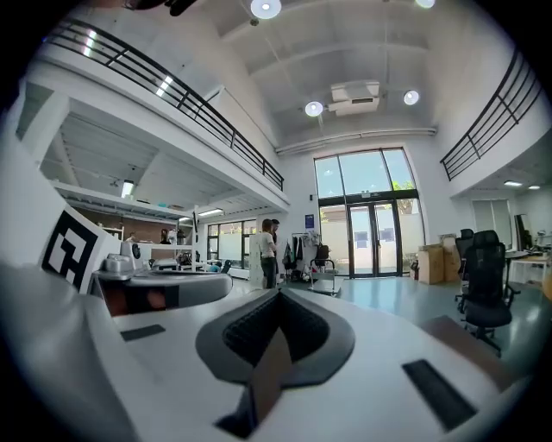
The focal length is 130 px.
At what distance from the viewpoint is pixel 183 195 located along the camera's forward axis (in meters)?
3.358

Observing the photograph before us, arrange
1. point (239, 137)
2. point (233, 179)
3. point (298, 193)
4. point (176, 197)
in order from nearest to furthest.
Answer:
point (233, 179) < point (239, 137) < point (176, 197) < point (298, 193)

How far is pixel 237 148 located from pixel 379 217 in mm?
4709

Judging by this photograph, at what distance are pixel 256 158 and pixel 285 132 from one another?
2.596m

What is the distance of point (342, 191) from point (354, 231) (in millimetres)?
1479

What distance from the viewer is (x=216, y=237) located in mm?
6378

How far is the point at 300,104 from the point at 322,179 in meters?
2.869

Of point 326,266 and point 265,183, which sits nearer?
point 265,183

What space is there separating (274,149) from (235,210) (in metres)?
2.964

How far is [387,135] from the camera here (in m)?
3.509

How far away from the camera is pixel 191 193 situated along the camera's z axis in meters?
3.338

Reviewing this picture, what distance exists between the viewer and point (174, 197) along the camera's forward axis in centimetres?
337.5

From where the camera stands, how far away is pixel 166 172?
7.070 ft

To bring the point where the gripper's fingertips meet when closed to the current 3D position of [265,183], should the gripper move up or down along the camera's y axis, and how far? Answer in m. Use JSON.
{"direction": "up", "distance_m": 1.070}

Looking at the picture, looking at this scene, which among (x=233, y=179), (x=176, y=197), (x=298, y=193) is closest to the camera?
(x=233, y=179)

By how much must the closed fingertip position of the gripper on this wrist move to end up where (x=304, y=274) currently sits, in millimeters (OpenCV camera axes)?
(764, 1475, 3678)

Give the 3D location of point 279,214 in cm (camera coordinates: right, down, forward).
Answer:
(-0.2, -34.8, 487.4)

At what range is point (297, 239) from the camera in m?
4.108

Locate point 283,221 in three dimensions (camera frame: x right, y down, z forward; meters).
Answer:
(0.156, -0.087, 4.766)

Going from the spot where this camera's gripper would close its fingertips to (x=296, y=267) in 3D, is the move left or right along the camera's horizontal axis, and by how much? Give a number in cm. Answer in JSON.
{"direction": "right", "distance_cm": 56.4}

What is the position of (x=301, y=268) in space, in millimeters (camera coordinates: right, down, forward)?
(719, 1424, 4045)

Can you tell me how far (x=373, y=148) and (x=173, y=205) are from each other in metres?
6.149

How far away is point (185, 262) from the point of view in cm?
398.1

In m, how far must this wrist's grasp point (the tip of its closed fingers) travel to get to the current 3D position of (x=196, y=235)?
1.910

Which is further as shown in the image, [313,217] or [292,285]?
[313,217]

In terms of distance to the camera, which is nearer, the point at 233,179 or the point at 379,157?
the point at 233,179

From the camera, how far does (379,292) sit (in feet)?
7.972
